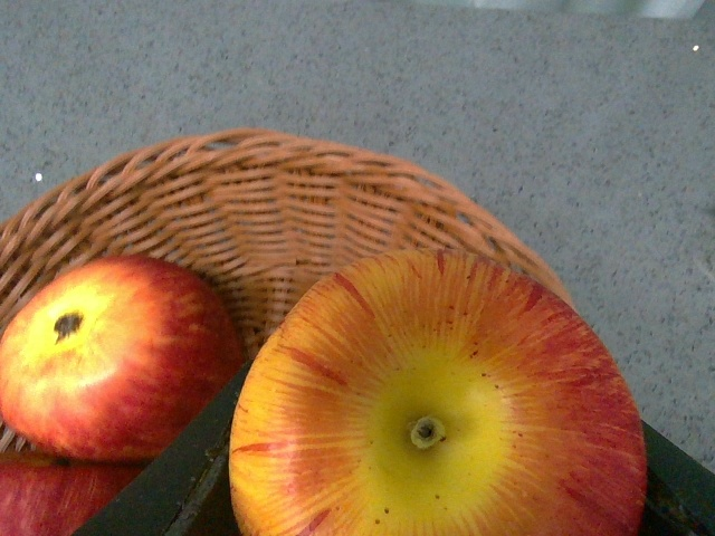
<question>What's the distance from my viewpoint to the spot at pixel (x=86, y=251)? Answer in cm. No need to be exact.</question>
<answer>It's 17 cm away.</answer>
<question>What's the distance from my viewpoint to the spot at pixel (x=60, y=307)? Answer in cm. No need to be exact.</question>
<answer>It's 13 cm away.</answer>
<question>What's the distance from my viewpoint to the red-and-yellow apple at pixel (x=437, y=401)? Answer in cm. No need to be exact.</question>
<answer>It's 7 cm away.</answer>
<question>What's the distance from my viewpoint to the spot at pixel (x=670, y=101)? Answer in cm. No need to be exact.</question>
<answer>It's 27 cm away.</answer>
<question>What's the distance from my viewpoint to the spot at pixel (x=527, y=183)? Answer in cm. No need to be exact.</question>
<answer>It's 24 cm away.</answer>
<question>What's the distance from my viewpoint to the spot at pixel (x=630, y=170)? Answer in cm. No need to be exact.</question>
<answer>It's 25 cm away.</answer>
